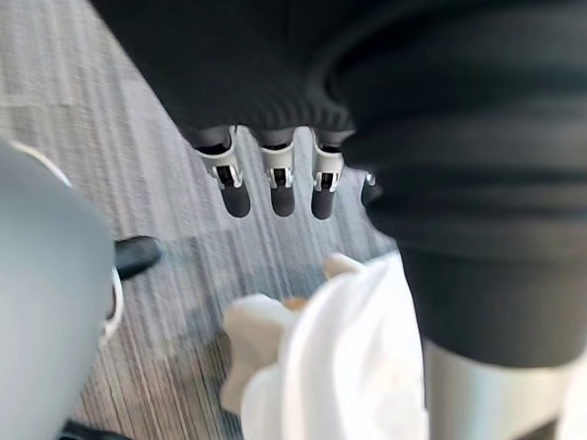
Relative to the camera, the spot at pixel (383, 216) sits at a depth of 6.7 centimetres.
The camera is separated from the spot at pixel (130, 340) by 51.6 centimetres.
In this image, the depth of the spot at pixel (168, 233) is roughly 56.5 centimetres.
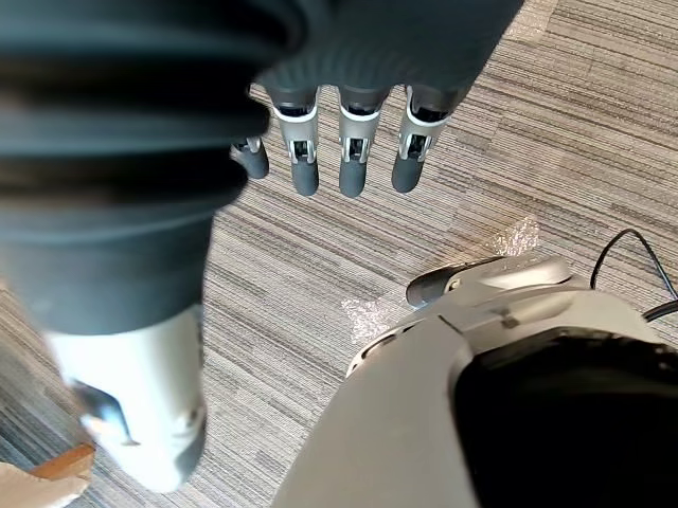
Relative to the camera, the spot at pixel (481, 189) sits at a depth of 54.7 centimetres.
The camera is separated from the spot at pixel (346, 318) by 61.2 centimetres.
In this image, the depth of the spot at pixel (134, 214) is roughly 4.9 centimetres.
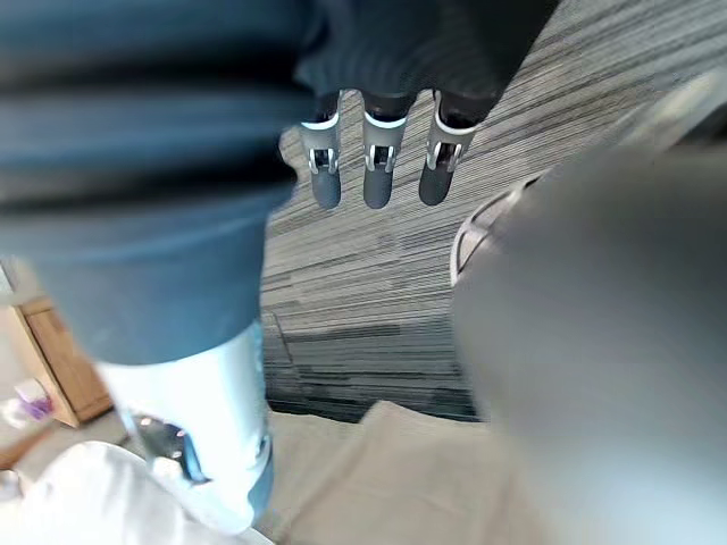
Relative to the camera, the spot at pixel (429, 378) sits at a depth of 71.2 centimetres.
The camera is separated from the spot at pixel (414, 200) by 61.0 centimetres.
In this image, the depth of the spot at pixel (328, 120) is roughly 13.0 centimetres.
